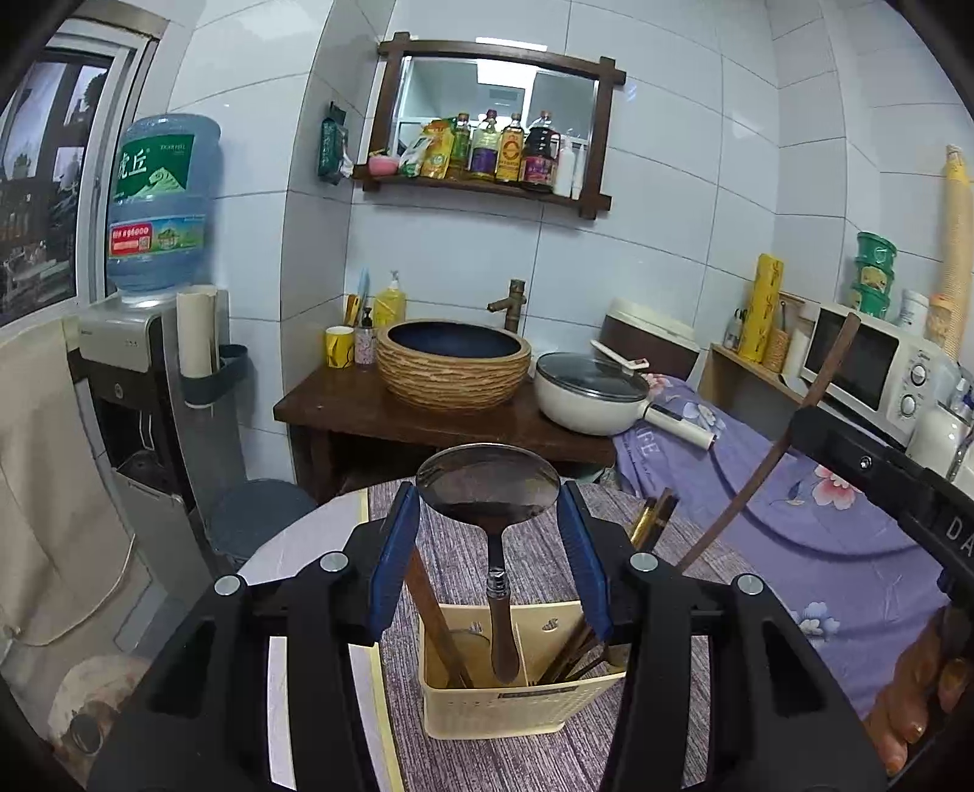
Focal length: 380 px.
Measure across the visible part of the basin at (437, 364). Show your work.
Actual size ≈ 35.0 cm
Edges: (377, 365), (528, 365)
Size in pixels = 528 - 377 = 151 px
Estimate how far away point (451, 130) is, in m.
0.875
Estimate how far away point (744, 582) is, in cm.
6.2
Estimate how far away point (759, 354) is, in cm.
101.4
